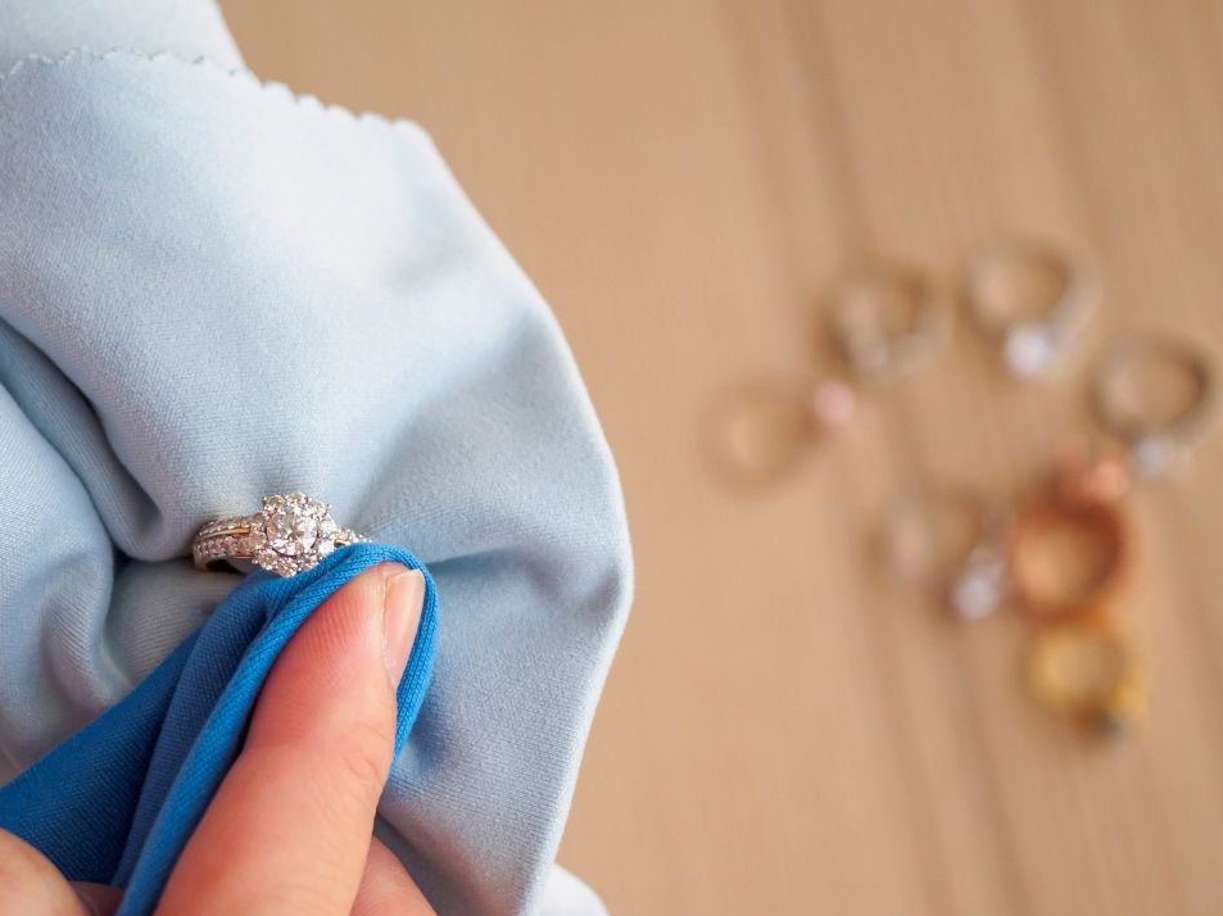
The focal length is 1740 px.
Quick sanity check: the gold ring located at (771, 425) more than 20 centimetres out from the camera? Yes or no?
=> yes
Which is at less depth: the blurred ring located at (1153, 430) or the spot at (157, 633)?
=> the spot at (157, 633)
Assess if the spot at (828, 321) is at a larger distance from the camera than the spot at (211, 861). Yes or no?
=> yes
distance camera the silver ring located at (275, 535)
Roughly is fine.
=> ~18 centimetres
The spot at (828, 321) and the gold ring located at (771, 425): distance? Roughly is fine.
=> ~2 centimetres
